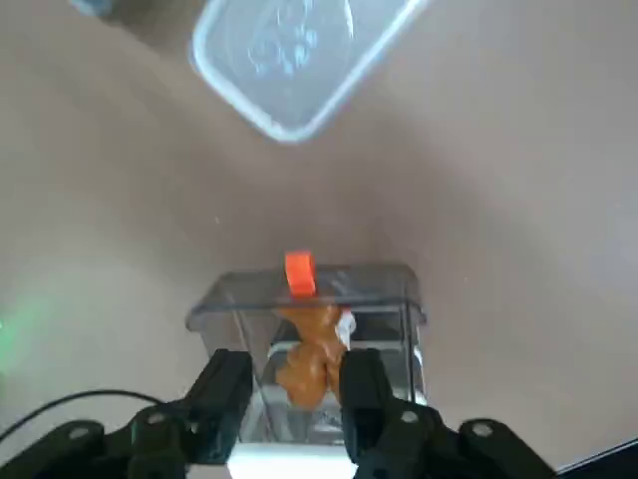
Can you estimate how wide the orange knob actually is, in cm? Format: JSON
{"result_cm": 1.5}
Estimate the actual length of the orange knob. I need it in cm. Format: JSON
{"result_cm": 2.7}
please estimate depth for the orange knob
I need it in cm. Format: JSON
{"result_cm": 21.0}
